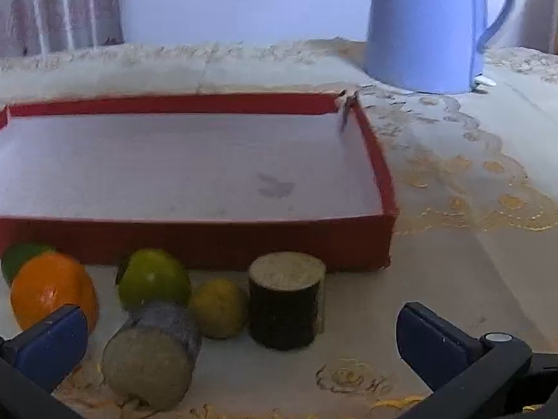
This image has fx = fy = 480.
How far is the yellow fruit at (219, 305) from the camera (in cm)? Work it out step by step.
Physical span ≈ 2.7 cm
Endpoints: (209, 282), (233, 336)
Span in the image = √((233 - 209)² + (336 - 282)²) = 59 px
Depth = focal length × physical span / span in the image = 480 × 2.7 / 59 = 22.0 cm
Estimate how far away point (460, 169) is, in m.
0.357
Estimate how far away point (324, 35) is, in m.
1.200
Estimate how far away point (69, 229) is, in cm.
24.3
